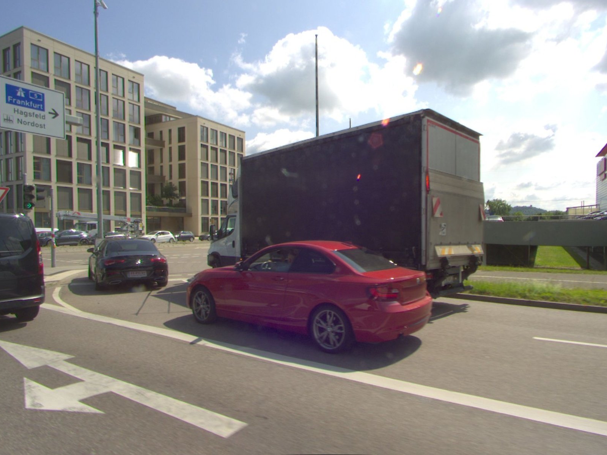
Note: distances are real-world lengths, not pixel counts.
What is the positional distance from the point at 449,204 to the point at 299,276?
11.4 feet

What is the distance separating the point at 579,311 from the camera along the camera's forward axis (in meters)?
7.37

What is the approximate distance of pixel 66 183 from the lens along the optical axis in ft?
179

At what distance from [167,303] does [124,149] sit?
200 feet

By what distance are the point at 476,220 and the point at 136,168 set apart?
64478 mm

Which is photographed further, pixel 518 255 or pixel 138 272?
pixel 518 255

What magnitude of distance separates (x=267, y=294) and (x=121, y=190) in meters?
63.1

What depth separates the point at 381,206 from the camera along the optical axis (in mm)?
7472

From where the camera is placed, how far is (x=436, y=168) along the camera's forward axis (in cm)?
683

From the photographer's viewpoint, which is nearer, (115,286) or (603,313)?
(603,313)

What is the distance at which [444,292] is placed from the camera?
725cm

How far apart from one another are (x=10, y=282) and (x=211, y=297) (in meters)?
3.00

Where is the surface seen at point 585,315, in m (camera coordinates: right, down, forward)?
(5.54, 1.66, 6.95)

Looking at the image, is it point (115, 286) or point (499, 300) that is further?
point (115, 286)

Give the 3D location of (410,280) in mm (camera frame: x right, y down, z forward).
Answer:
(1371, 646, 4665)

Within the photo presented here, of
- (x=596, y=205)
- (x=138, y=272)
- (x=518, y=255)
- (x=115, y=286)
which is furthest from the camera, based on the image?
(x=596, y=205)

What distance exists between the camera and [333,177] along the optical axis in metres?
8.49

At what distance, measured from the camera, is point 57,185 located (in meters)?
53.3

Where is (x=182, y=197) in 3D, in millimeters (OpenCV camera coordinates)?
(-24473, -5818, 77665)

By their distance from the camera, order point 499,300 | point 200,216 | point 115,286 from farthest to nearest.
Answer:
1. point 200,216
2. point 115,286
3. point 499,300

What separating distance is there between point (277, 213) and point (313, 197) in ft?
4.78

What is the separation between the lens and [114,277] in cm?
973

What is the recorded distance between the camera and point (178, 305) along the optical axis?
26.7 ft
